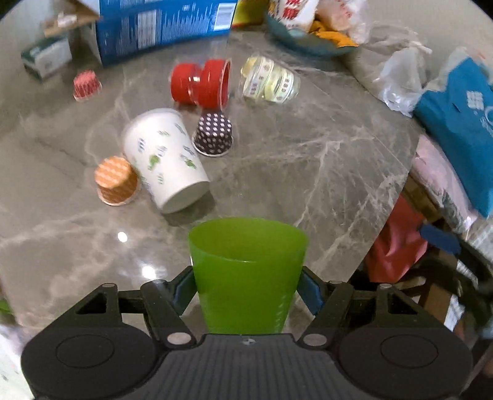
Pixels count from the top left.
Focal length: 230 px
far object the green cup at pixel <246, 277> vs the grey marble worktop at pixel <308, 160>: the grey marble worktop
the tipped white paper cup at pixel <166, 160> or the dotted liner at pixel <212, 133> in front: the tipped white paper cup
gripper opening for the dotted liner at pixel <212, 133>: 4.2cm
